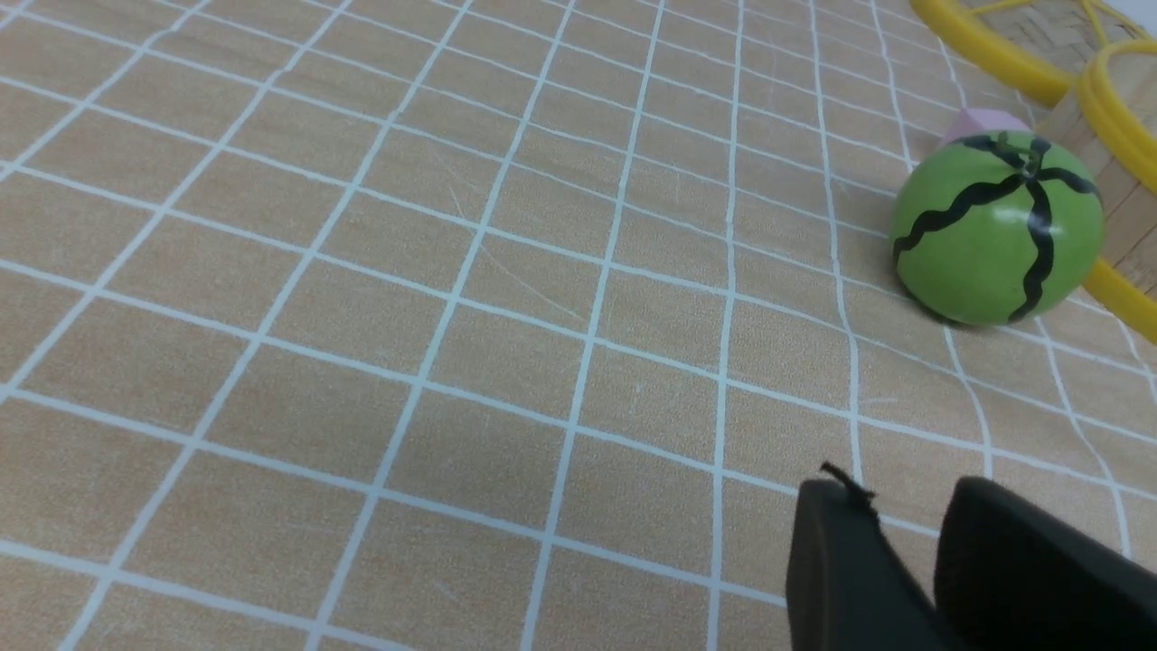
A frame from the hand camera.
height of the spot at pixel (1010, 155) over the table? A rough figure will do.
7 centimeters

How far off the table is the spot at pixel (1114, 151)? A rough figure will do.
5 centimeters

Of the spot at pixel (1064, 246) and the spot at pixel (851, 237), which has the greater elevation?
the spot at pixel (1064, 246)

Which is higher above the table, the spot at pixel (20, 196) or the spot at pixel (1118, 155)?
the spot at pixel (1118, 155)

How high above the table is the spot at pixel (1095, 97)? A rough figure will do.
6 centimeters

